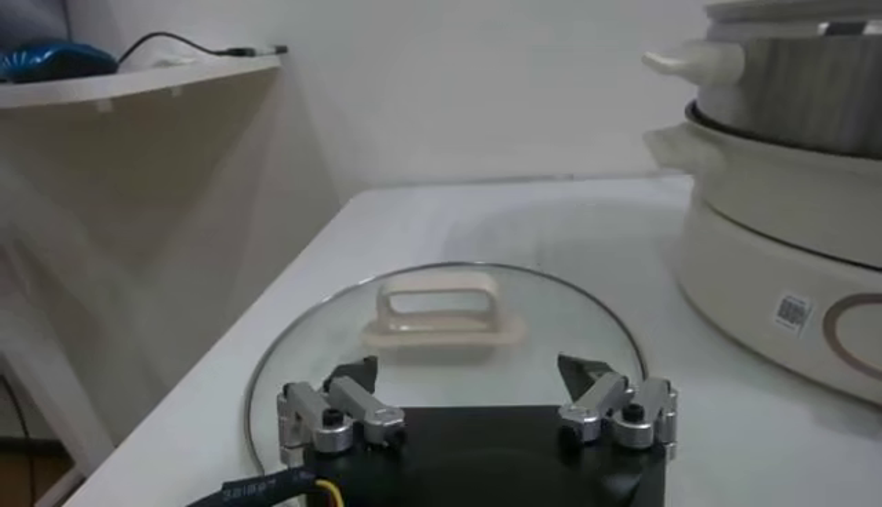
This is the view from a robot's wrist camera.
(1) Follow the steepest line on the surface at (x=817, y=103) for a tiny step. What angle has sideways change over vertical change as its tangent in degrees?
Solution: 2 degrees
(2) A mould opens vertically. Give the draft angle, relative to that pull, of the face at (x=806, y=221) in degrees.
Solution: 6 degrees
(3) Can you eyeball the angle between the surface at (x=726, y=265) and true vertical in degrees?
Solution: 1 degree
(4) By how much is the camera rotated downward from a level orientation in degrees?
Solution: 27 degrees
